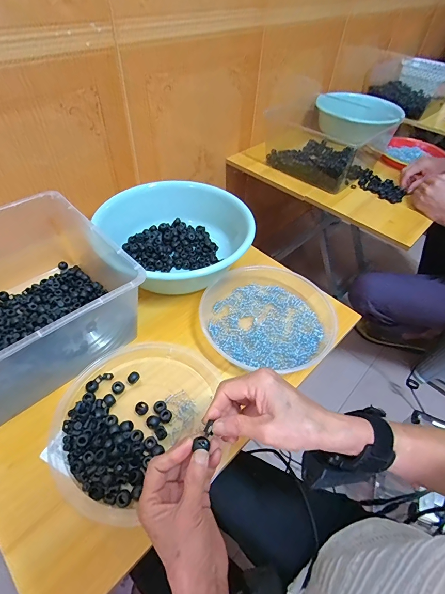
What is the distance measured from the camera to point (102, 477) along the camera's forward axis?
14.90 inches

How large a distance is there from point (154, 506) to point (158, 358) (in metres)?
0.237

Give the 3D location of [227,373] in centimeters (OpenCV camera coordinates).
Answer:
(0.8, 11.9, 49.0)

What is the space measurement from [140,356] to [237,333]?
16.3cm

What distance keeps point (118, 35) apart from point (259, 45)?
1.246 feet

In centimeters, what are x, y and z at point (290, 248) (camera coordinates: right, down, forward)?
(28.6, -20.4, 132.9)

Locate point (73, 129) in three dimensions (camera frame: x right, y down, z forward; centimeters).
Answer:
(-29.3, -32.9, 61.9)

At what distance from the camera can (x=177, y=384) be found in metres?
0.478

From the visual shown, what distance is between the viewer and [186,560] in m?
0.253

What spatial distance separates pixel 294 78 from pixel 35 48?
0.886 m

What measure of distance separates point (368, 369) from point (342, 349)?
103mm

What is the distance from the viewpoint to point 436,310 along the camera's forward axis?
29.89 inches

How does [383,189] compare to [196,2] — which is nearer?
[196,2]

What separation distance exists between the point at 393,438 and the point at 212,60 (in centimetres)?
91.3

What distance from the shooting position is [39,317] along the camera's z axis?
517mm

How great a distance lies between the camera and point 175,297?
1.903ft

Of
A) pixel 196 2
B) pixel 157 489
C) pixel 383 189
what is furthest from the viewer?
pixel 383 189

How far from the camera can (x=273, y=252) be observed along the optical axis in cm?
136.5

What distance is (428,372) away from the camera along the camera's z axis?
3.281 ft

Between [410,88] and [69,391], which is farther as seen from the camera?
[410,88]

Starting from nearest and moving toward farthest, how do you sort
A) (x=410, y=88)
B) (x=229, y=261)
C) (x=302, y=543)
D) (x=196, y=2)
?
1. (x=302, y=543)
2. (x=229, y=261)
3. (x=196, y=2)
4. (x=410, y=88)

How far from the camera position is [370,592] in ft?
0.898

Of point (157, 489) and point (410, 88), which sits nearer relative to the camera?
point (157, 489)
